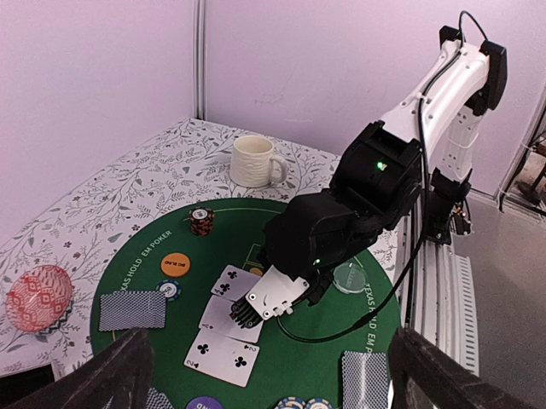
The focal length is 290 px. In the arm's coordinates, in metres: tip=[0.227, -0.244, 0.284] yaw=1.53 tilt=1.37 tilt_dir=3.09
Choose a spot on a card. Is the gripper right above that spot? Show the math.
Card: pixel (217, 355)
Where the gripper would land: below the picture
Gap right in the picture ≈ -0.045 m
Gap up in the picture ≈ 0.102 m
Picture right, in the arm's axes = (cos(yaw), sin(yaw)) = (cos(1.53), sin(1.53)) = (0.041, 0.999)
Picture up, in the arm's axes = (-sin(yaw), cos(yaw)) = (-0.999, 0.041)
Move = gap right × picture right + gap up × picture up = -0.045 × (0.041, 0.999) + 0.102 × (-0.999, 0.041) = (-0.104, -0.041) m
New position = tip + move = (0.227, -0.244) + (-0.104, -0.041) = (0.123, -0.285) m
Distance to move = √((-0.104)² + (-0.041)²) = 0.112 m
Lined up (within 0.02 m)? 0.112 ≥ 0.02, so no
